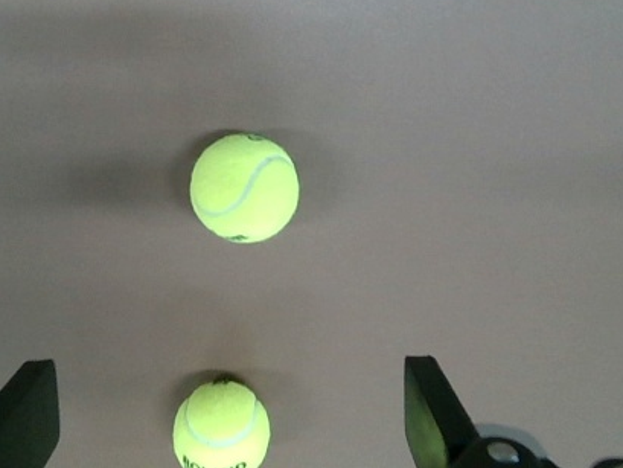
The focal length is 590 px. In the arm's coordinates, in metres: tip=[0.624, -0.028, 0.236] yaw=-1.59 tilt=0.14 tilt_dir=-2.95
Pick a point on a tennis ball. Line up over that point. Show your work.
Tennis ball: pixel (244, 189)
Going straight down, the gripper lands at: (239, 171)
Error right in the picture ≈ 0.003 m
Error up in the picture ≈ -0.010 m
Picture right, in the arm's axes = (cos(yaw), sin(yaw)) = (cos(-1.59), sin(-1.59)) = (-0.019, -1.000)
Picture up, in the arm's axes = (-sin(yaw), cos(yaw)) = (1.000, -0.019)
Move = error right × picture right + error up × picture up = 0.003 × (-0.019, -1.000) + (-0.010) × (1.000, -0.019) = (-0.010, -0.003) m
Goal = tip + move = (0.624, -0.028) + (-0.010, -0.003) = (0.614, -0.031) m
Distance to move = √((-0.010)² + (-0.003)²) = 0.010 m
Lined up already (within 0.02 m)? 0.010 < 0.02, so yes
